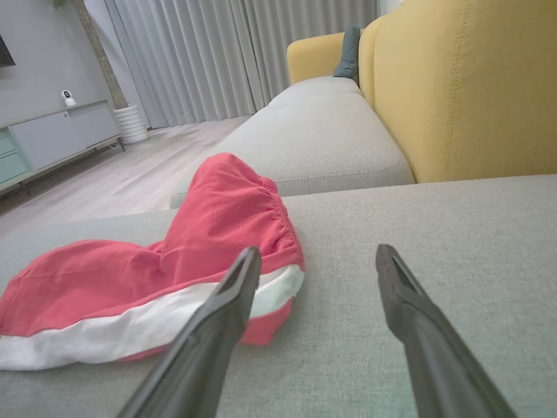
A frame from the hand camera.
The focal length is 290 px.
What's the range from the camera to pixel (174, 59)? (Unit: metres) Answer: 3.601 metres
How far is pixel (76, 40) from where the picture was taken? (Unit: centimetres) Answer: 304.2 centimetres
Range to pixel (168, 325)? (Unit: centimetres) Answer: 18.4 centimetres
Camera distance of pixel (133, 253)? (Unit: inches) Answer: 9.0 inches
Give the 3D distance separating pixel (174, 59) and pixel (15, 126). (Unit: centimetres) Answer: 196.4 centimetres
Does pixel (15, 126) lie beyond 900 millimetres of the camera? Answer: yep
